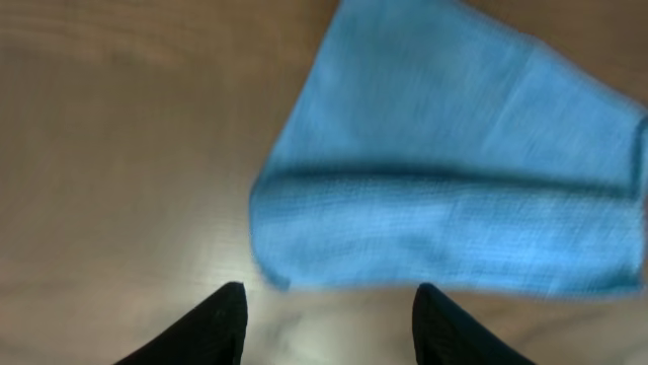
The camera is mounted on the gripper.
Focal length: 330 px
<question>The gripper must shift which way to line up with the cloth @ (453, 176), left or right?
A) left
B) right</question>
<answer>B</answer>
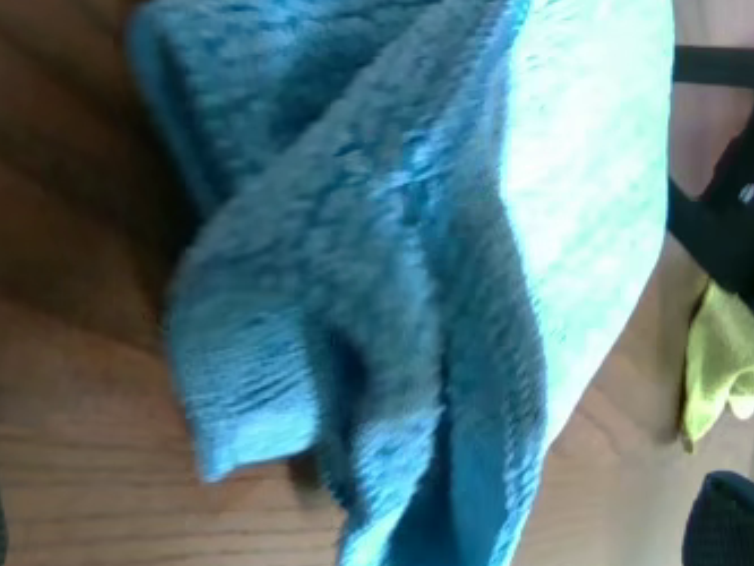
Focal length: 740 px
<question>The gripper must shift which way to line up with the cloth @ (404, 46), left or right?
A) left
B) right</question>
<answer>B</answer>
